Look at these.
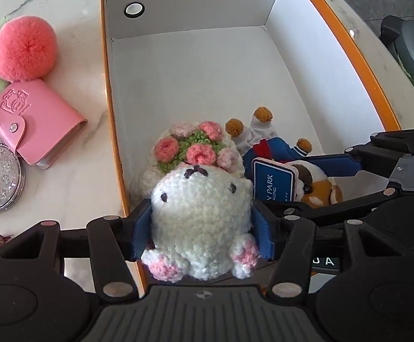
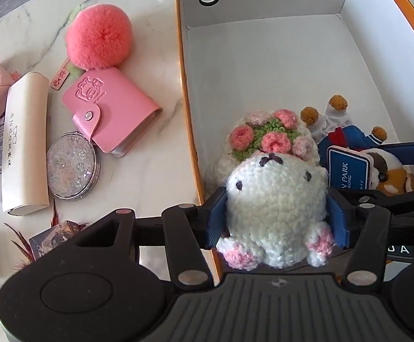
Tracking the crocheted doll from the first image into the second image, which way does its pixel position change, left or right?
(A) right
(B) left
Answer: (A)
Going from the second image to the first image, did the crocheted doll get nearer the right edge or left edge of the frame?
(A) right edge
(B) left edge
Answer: (B)
